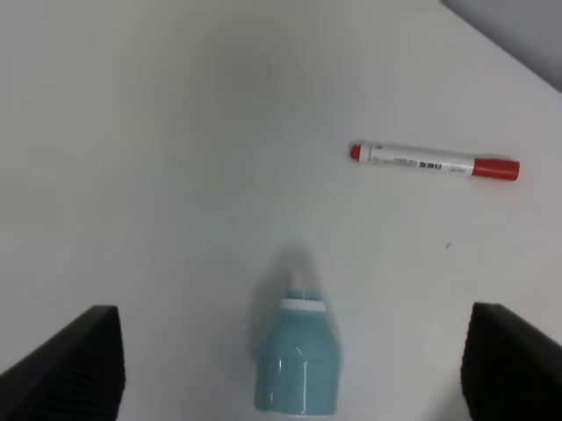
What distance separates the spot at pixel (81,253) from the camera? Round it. 0.49 m
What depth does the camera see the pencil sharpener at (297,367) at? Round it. 0.37 m
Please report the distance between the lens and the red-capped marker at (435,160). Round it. 0.47 m
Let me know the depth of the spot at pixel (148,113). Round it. 0.51 m
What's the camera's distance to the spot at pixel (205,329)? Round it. 0.47 m
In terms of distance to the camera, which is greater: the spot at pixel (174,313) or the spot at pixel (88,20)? the spot at pixel (88,20)
